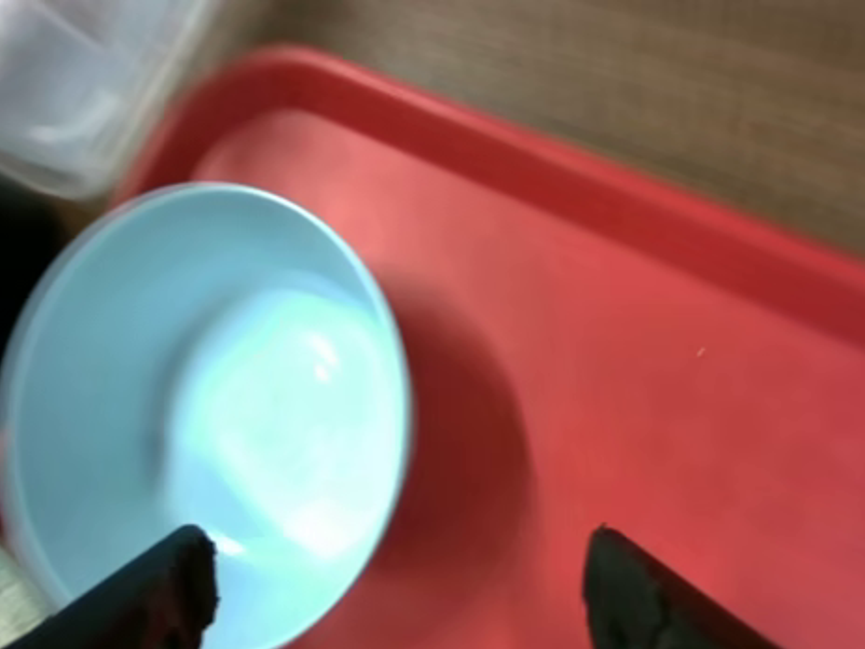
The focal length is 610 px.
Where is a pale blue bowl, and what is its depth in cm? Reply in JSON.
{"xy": [205, 388], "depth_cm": 20.0}
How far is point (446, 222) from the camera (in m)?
0.183
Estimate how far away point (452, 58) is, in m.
0.194
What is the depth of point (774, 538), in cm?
14.6
